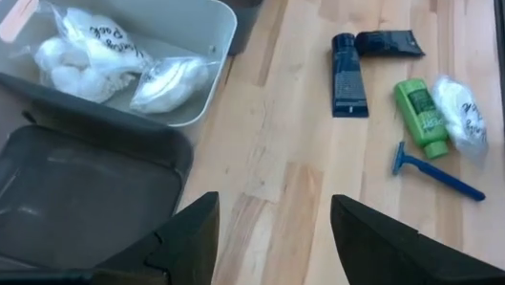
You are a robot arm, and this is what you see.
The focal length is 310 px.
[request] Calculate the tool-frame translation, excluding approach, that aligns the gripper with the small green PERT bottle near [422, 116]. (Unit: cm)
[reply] right: 19.1 centimeters / down: 2.8 centimeters
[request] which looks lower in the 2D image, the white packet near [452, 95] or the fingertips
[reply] the fingertips
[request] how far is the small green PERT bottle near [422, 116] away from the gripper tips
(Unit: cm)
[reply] 31.9 centimeters
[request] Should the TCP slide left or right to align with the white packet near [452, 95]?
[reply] right
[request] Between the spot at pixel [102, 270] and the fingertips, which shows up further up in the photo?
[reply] the fingertips
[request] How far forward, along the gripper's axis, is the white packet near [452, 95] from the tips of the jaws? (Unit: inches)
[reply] 10.1 inches
